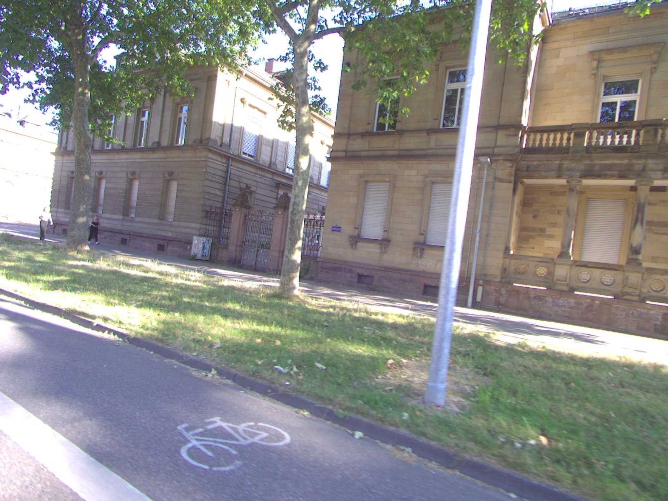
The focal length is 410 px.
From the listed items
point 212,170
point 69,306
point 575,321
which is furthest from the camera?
point 212,170

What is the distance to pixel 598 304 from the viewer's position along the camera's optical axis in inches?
436

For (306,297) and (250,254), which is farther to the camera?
(250,254)

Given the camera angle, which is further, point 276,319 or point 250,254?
point 250,254

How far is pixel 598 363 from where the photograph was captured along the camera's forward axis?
6.42m

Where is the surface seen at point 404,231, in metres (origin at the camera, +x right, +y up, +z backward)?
(2.47, 0.66, -14.41)

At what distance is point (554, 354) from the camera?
6785 mm

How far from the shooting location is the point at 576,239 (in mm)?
13132

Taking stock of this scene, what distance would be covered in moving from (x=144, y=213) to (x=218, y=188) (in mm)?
4994

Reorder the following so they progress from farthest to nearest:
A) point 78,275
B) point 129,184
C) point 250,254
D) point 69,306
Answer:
point 129,184
point 250,254
point 78,275
point 69,306

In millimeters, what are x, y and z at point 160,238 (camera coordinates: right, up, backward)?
(-9077, 604, -21826)

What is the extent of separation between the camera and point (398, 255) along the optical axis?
47.3ft

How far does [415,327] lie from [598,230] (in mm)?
8811

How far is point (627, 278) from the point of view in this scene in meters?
10.8

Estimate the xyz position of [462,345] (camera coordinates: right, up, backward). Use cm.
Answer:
(211, -150, -664)

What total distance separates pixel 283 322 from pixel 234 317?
33.7 inches

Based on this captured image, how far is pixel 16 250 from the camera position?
566 inches

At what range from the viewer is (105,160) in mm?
25409

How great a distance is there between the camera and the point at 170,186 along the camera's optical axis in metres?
22.3

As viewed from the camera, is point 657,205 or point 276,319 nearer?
point 276,319

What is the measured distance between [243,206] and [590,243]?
45.1 feet

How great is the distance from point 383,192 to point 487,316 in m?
6.01

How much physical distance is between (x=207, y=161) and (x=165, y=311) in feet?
47.2
